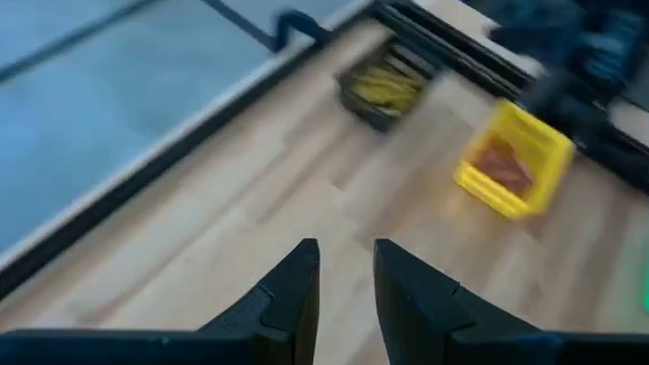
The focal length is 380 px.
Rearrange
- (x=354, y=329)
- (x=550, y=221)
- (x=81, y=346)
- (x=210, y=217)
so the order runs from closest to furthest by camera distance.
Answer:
(x=81, y=346) < (x=354, y=329) < (x=210, y=217) < (x=550, y=221)

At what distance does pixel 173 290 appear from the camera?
1.356ft

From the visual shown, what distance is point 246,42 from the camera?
183.4 cm

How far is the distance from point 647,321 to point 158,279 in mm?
612

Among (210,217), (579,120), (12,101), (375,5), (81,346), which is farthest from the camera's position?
(12,101)

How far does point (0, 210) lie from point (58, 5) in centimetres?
109.2

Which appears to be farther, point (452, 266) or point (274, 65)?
point (274, 65)

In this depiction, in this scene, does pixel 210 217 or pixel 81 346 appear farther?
pixel 210 217

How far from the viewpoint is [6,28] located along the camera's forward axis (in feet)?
5.425

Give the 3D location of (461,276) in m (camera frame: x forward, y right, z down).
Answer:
(0.477, 0.174, 0.119)

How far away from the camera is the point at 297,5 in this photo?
2043 millimetres

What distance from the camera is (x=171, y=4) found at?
1895mm

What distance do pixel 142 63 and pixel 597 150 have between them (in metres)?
1.714

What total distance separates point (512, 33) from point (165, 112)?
1.433 metres

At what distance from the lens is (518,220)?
20.96 inches

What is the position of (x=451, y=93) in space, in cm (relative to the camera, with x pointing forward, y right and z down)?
(63.8, 21.2, -14.9)

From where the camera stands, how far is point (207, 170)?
494 millimetres

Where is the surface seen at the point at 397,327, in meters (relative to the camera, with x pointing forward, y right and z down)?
(0.085, 0.017, 0.033)

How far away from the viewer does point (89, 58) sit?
164.3cm

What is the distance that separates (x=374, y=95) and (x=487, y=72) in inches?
8.92

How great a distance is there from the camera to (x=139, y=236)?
437 millimetres

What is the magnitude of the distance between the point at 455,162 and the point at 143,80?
1501mm

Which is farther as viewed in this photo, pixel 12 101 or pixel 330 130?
pixel 12 101
